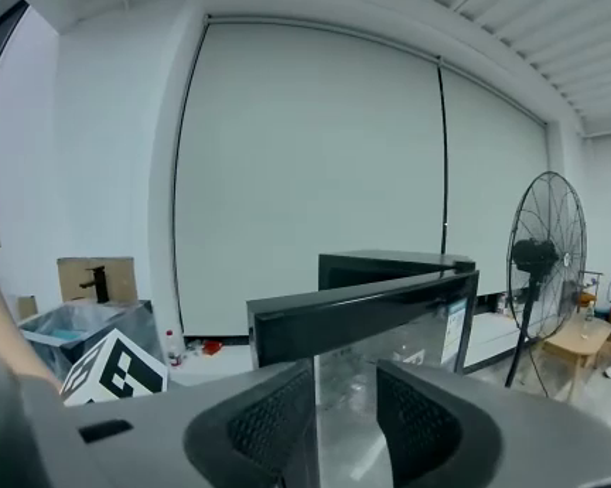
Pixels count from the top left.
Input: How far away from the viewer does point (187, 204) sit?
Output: 115.7 centimeters.
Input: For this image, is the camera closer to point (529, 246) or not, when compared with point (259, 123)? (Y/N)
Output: Y.
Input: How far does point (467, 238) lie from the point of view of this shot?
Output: 135.2 centimeters.
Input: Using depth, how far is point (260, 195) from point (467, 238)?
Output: 150.1 centimeters.
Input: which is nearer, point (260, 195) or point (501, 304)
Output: Point (260, 195).
